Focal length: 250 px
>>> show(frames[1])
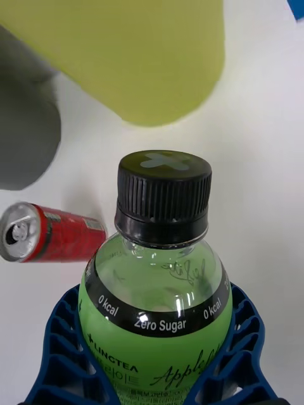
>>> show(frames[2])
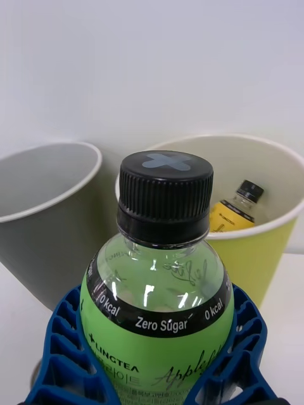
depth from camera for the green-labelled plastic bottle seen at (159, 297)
It's roughly 9.2 centimeters from the lens.
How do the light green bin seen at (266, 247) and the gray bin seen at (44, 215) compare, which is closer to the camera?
The closer one is the light green bin.
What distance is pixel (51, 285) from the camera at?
I'd estimate 35.8 centimeters.
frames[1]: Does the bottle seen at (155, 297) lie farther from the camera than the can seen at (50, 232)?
no
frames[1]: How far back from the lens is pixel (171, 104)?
26.1 centimeters, roughly.
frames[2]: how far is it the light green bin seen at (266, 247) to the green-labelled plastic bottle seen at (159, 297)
Roughly 15.7 centimeters.
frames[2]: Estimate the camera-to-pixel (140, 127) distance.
Pixel (140, 127) sits about 36.0 centimeters away.
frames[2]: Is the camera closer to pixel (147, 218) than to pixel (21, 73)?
yes
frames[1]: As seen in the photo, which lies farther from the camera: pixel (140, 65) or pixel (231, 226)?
Pixel (231, 226) lies farther out.
